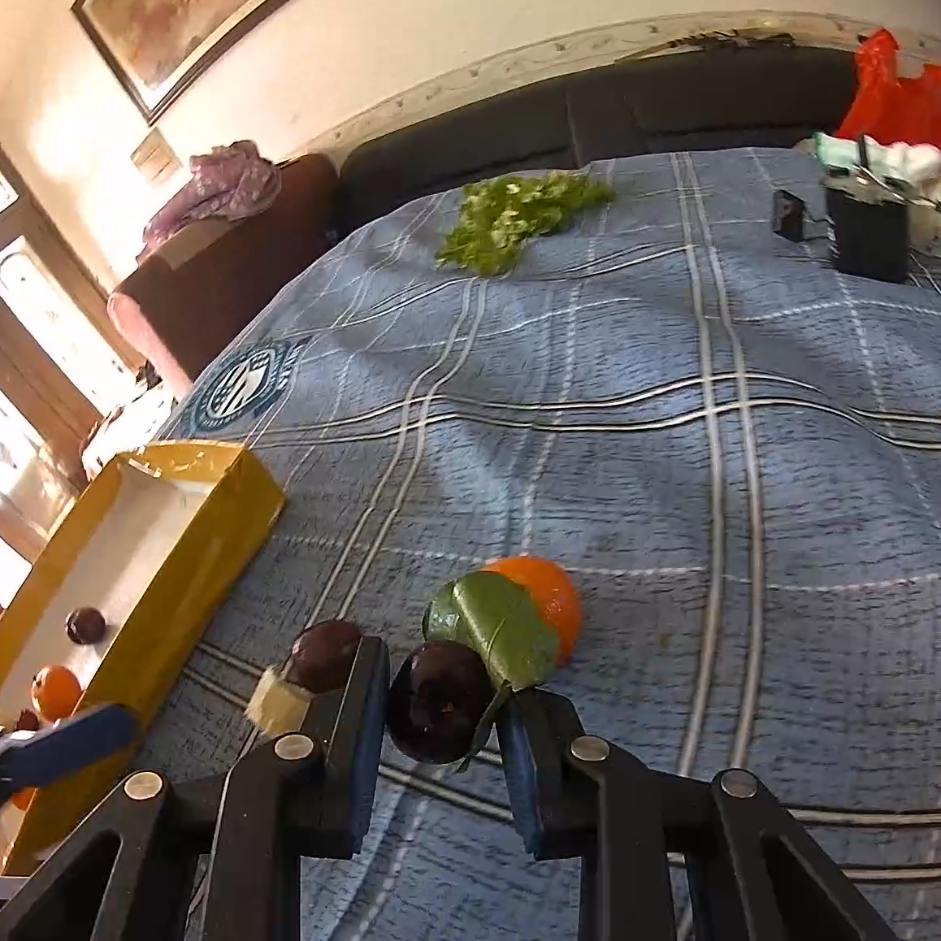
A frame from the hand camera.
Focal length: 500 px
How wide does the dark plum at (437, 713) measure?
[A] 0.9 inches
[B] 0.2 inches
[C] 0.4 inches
[A] 0.9 inches
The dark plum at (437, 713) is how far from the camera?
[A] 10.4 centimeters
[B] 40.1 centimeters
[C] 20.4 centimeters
[A] 10.4 centimeters
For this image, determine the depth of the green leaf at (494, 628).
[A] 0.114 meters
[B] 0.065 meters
[A] 0.114 meters
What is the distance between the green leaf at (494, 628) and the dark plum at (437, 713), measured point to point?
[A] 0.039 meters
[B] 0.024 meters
[B] 0.024 meters
